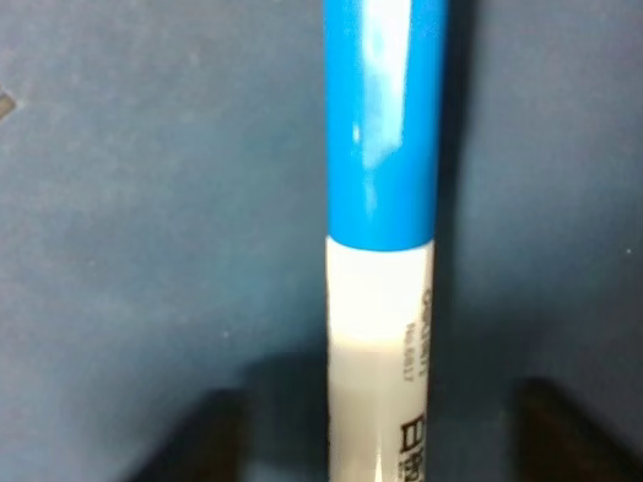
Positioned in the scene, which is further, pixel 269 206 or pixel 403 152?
pixel 269 206

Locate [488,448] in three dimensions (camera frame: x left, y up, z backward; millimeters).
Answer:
(-31, -39, -138)

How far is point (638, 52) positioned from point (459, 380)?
6.2 centimetres

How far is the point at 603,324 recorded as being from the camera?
130mm

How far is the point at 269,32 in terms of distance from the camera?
4.27 inches

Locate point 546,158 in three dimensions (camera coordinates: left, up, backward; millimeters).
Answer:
(-36, 13, -120)

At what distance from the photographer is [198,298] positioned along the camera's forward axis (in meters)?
0.12

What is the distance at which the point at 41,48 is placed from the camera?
0.361 feet

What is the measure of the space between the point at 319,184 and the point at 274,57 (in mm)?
21

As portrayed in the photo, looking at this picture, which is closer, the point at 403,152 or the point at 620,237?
the point at 403,152

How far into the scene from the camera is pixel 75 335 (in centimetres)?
12.8

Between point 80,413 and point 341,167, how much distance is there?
71 mm

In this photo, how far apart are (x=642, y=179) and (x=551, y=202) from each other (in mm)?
15

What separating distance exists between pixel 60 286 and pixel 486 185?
71 millimetres

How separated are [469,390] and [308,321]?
3.3 centimetres

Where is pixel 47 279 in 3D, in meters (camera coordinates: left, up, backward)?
(0.045, -0.006, -0.124)

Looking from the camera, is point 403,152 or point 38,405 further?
point 38,405

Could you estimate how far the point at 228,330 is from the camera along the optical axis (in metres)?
0.13

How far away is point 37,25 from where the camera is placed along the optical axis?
0.11 meters

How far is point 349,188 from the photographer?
0.10 metres

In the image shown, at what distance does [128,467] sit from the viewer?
13.8cm
